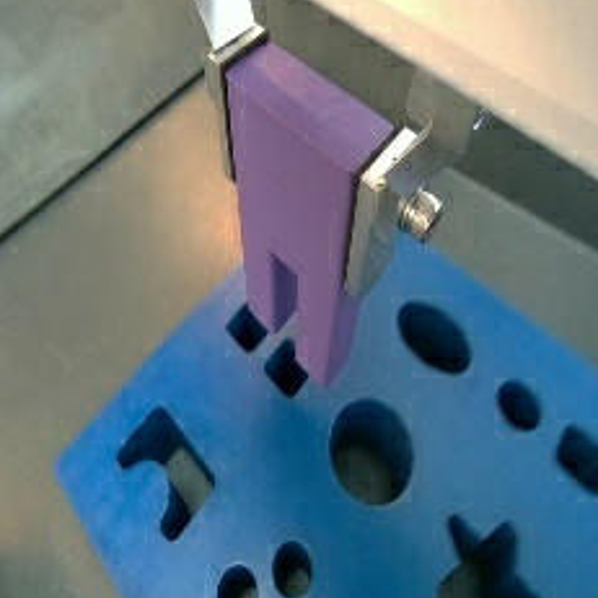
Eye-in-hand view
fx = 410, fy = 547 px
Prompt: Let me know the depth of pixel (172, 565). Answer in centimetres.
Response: 18.3 cm.

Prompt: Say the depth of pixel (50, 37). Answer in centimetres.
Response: 37.0 cm.

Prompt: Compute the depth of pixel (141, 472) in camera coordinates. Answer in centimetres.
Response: 20.3 cm.

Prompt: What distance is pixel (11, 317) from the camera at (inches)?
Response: 12.1 in.

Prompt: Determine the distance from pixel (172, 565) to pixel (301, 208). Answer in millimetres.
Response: 140 mm.

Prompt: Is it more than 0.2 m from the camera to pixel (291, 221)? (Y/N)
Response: N.

